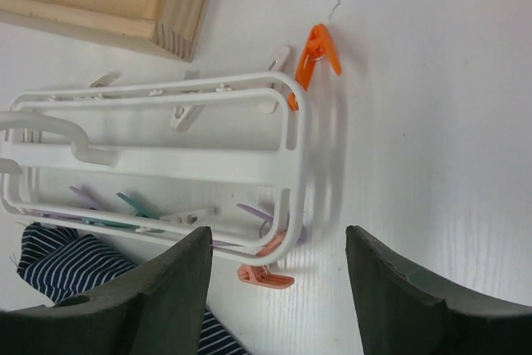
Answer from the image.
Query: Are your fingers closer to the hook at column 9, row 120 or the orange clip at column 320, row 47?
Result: The orange clip.
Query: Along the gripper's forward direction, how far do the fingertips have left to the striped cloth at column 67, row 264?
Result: About 7.1cm.
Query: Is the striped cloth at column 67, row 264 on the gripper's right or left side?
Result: Left.
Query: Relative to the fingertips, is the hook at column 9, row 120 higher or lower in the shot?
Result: Higher.
